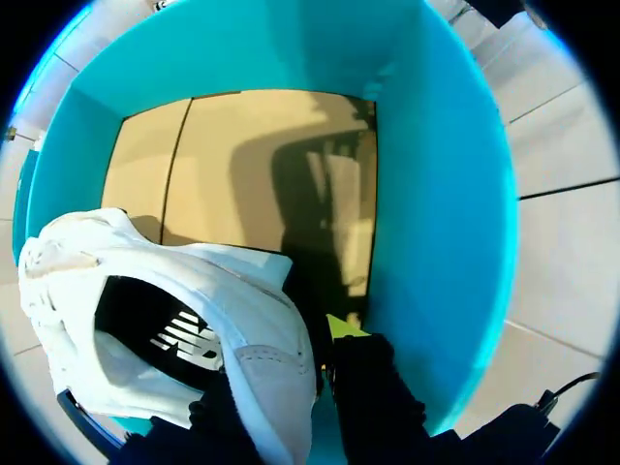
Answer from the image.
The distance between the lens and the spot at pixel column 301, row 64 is 138 millimeters.
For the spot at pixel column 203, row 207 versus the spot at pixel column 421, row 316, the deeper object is the spot at pixel column 203, row 207.
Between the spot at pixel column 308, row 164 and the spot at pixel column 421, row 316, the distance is 151 millimeters.
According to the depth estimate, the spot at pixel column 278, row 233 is 176 millimeters from the camera.
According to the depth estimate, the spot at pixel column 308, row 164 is 177 millimeters from the camera.
